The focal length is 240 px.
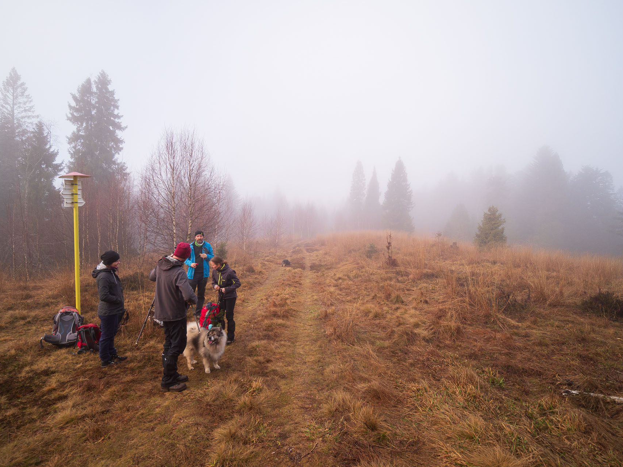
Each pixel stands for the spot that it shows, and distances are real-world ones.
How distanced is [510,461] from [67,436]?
478 centimetres

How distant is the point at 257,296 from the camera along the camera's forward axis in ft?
29.5

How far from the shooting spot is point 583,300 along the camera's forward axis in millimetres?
6569

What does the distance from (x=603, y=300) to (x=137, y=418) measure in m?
9.90

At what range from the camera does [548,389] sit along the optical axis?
360 centimetres

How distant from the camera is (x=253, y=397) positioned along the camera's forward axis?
3581 mm

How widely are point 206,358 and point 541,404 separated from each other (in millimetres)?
5002

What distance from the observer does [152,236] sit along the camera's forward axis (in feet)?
43.1

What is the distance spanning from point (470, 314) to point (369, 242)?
1247 cm

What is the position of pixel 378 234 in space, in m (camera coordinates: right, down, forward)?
(6.11, 0.14, 22.68)

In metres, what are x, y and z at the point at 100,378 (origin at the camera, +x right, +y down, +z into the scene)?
(-3.58, 2.45, 3.86)

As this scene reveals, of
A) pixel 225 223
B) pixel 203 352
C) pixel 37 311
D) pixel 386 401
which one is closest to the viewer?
pixel 386 401

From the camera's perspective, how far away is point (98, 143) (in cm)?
1748

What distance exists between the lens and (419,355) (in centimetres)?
487

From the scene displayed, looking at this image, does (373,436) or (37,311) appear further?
(37,311)

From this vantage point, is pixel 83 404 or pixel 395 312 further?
pixel 395 312

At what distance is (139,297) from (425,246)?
14652 mm

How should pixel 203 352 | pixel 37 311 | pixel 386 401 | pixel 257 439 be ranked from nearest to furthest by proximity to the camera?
pixel 257 439 → pixel 386 401 → pixel 203 352 → pixel 37 311

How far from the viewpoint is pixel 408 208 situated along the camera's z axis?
3678cm

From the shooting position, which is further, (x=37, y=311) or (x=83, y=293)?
(x=83, y=293)

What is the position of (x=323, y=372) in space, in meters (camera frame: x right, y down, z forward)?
(0.20, 2.60, 4.46)

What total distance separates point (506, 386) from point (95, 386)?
633 cm

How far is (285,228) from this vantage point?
42.1m
